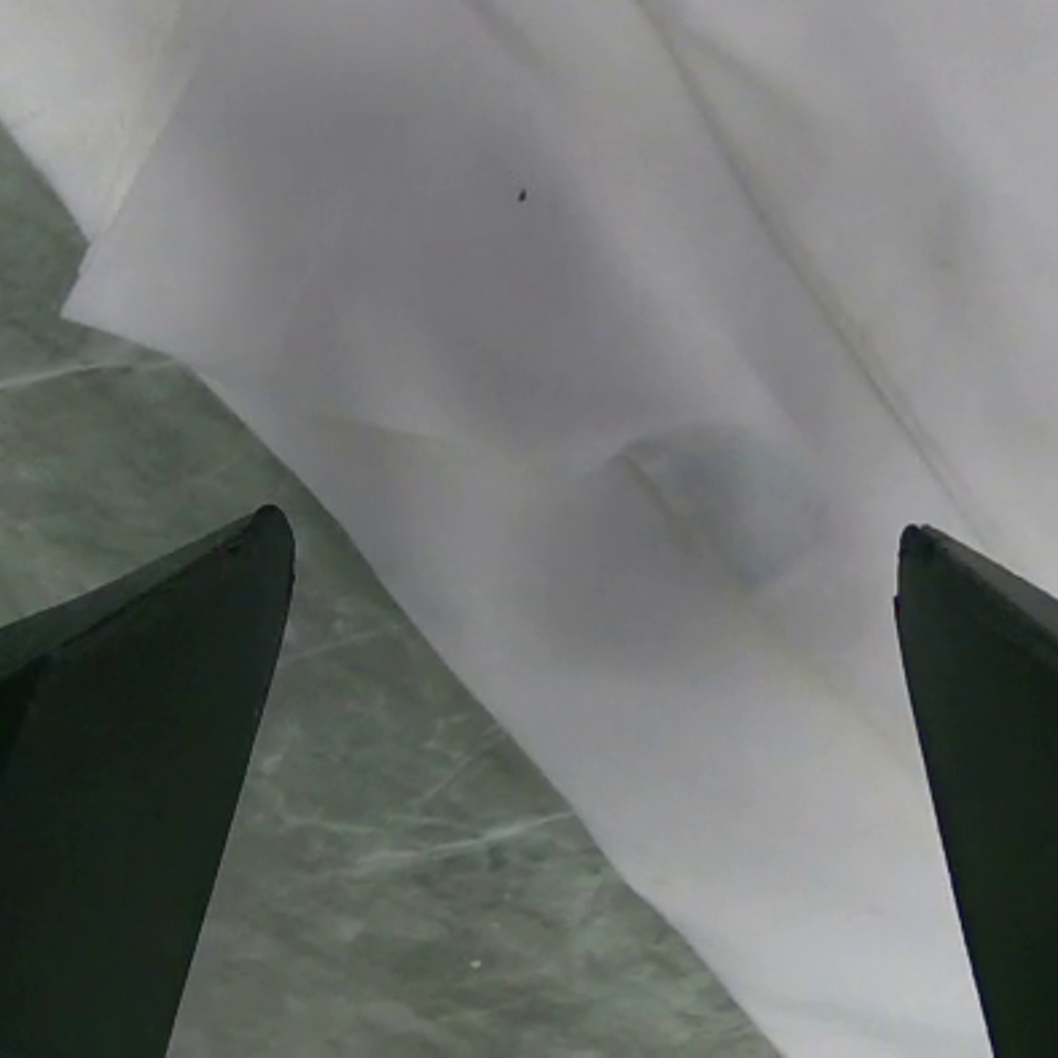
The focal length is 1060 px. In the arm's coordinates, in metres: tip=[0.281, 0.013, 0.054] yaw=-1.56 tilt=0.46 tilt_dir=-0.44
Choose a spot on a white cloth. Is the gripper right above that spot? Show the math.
White cloth: at (680, 183)
Going straight down, the gripper lands at: (549, 404)
Offset right in the picture ~ 0.023 m
Offset up in the picture ~ 0.040 m
Picture right, in the arm's axes = (cos(yaw), sin(yaw)) = (cos(-1.56), sin(-1.56)) = (0.011, -1.000)
Picture up, in the arm's axes = (-sin(yaw), cos(yaw)) = (1.000, 0.011)
Move = offset right * picture right + offset up * picture up = 0.023 * (0.011, -1.000) + 0.040 * (1.000, 0.011) = (0.040, -0.023) m
Goal = tip + move = (0.281, 0.013) + (0.040, -0.023) = (0.321, -0.010) m
Distance to move = sqrt(0.040**2 + (-0.023)**2) = 0.046 m
Lined up (within 0.02 m)? 0.046 >= 0.02, so no
